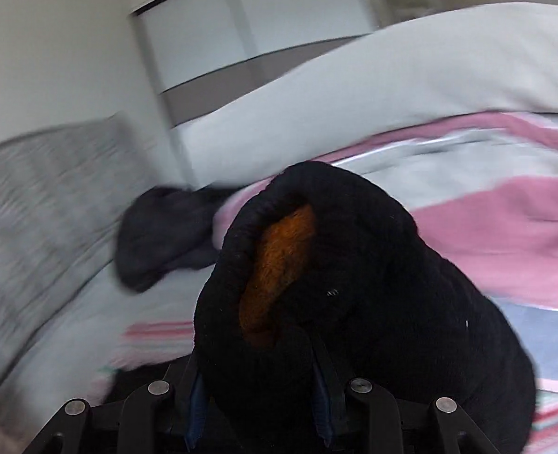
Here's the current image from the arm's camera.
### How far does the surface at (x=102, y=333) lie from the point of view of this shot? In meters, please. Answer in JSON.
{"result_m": 0.580}

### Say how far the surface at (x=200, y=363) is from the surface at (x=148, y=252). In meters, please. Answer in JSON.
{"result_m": 0.720}

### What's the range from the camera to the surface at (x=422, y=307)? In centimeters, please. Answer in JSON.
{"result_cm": 10.6}

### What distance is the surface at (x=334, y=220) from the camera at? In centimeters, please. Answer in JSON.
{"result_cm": 10.8}

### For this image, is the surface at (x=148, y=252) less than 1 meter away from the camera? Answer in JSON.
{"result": true}

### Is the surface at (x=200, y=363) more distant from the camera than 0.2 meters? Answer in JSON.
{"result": false}

